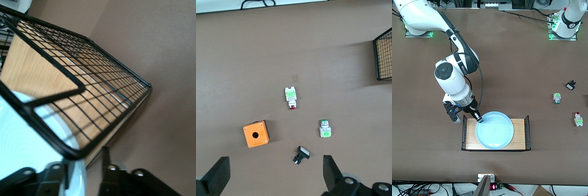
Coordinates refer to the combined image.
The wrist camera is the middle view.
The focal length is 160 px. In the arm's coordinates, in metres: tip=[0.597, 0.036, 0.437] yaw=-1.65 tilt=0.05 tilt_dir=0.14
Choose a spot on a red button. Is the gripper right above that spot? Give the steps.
Red button: pixel (290, 95)
Going straight down, the gripper lands at: (286, 111)
Offset right in the image ≈ 0.018 m
Offset up in the image ≈ 0.061 m
Image right, in the arm's axes = (cos(yaw), sin(yaw)) = (cos(-1.65), sin(-1.65)) = (-0.079, -0.997)
Image up, in the arm's axes = (-sin(yaw), cos(yaw)) = (0.997, -0.079)
Move = offset right × image right + offset up × image up = 0.018 × (-0.079, -0.997) + 0.061 × (0.997, -0.079) = (0.059, -0.023) m
Goal = tip + move = (0.597, 0.036) + (0.059, -0.023) = (0.656, 0.013) m
Length of the move = √(0.059² + (-0.023)²) = 0.063 m
Lined up (within 0.02 m)? 0.063 ≥ 0.02, so no
